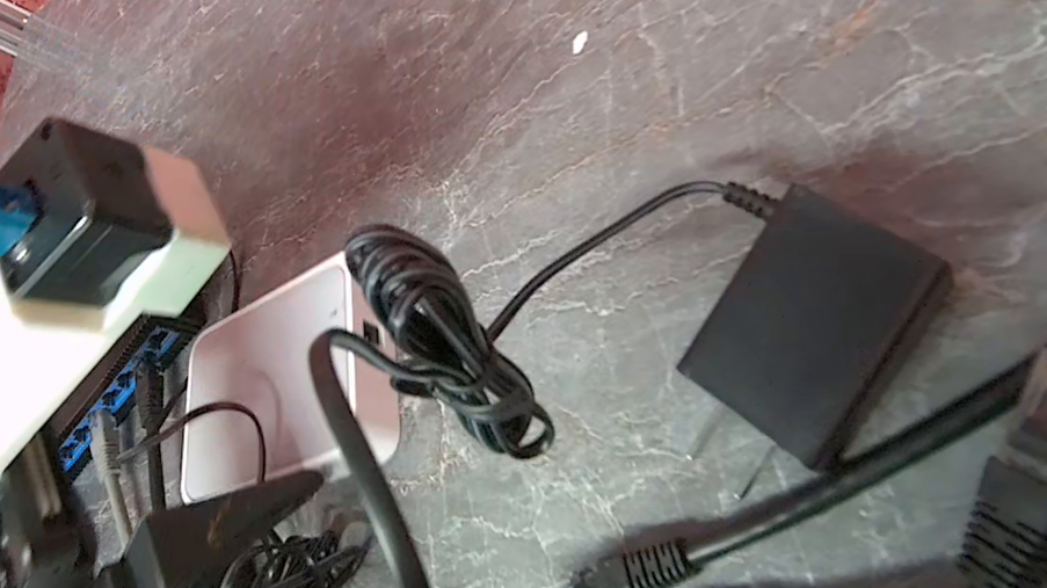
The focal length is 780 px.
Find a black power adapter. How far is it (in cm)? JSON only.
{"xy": [814, 326], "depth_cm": 17.6}
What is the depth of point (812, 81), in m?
0.211
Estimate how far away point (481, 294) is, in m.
0.267
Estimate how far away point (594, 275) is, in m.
0.240
